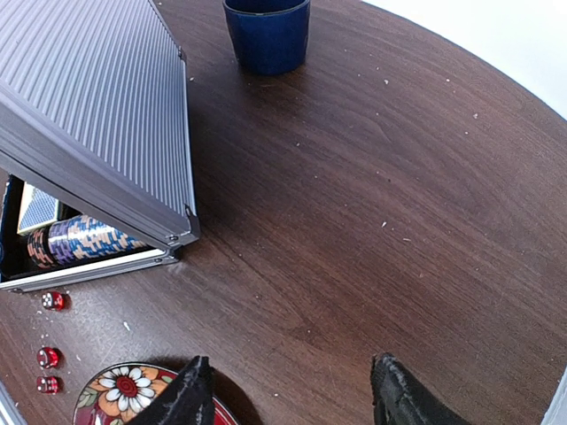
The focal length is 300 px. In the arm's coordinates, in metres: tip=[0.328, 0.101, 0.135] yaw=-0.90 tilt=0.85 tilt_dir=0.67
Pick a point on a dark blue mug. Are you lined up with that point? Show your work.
Dark blue mug: pixel (266, 31)
Where the gripper would land if lowered vertically: (294, 355)
Error right in the image ≈ -0.021 m
Error up in the image ≈ 0.272 m
Image right, in the arm's axes = (cos(yaw), sin(yaw)) = (cos(-0.90), sin(-0.90)) = (0.622, -0.783)
Image up, in the arm's axes = (-sin(yaw), cos(yaw)) = (0.783, 0.622)
Move = error right × image right + error up × image up = -0.021 × (0.622, -0.783) + 0.272 × (0.783, 0.622) = (0.200, 0.186) m
New position = tip + move = (0.328, 0.101) + (0.200, 0.186) = (0.528, 0.287) m
Distance to move = √(0.200² + 0.186²) = 0.273 m
Lined up (within 0.02 m)? 0.273 ≥ 0.02, so no
